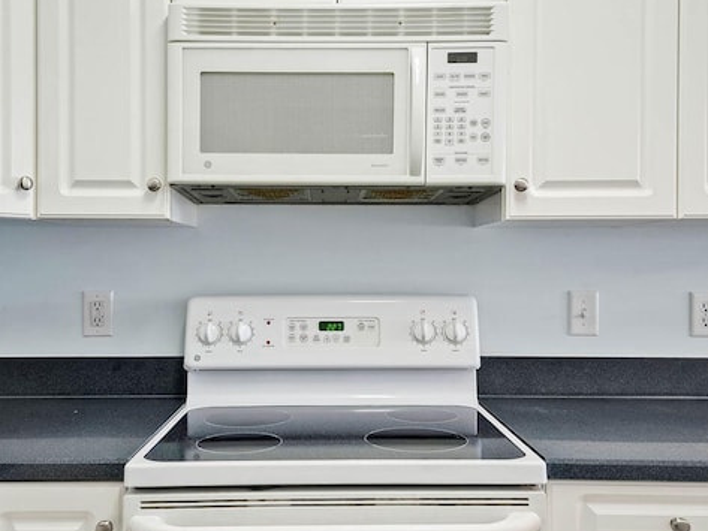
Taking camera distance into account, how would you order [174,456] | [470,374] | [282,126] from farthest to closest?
[470,374] → [282,126] → [174,456]

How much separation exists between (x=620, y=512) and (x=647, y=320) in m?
0.72

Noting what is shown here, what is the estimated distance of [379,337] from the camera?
160 cm

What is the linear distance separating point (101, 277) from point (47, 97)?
52 cm

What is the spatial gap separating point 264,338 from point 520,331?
0.71 m

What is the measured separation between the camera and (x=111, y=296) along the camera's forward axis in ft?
5.44

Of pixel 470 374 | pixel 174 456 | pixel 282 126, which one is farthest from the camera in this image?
pixel 470 374

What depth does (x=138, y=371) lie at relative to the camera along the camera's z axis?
1646mm

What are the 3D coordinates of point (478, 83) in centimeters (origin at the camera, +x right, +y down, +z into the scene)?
(27, -39, 135)

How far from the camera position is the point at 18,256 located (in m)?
1.65

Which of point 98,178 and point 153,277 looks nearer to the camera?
point 98,178

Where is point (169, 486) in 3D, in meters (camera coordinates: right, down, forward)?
(-0.33, 0.40, 1.08)

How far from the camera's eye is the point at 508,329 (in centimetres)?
172

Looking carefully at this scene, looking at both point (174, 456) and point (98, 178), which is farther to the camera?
point (98, 178)

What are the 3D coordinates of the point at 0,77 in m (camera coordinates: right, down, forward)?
(-0.77, -0.41, 1.30)

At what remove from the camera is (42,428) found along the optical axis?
4.28 feet

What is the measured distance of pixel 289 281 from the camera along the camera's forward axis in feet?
5.53

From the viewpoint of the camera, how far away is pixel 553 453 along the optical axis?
46.7 inches

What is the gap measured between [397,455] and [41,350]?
1066 millimetres

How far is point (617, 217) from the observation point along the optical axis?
1.41 m

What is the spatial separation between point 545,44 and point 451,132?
0.30 meters

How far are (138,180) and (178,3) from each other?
15.7 inches

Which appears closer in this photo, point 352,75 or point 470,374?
point 352,75
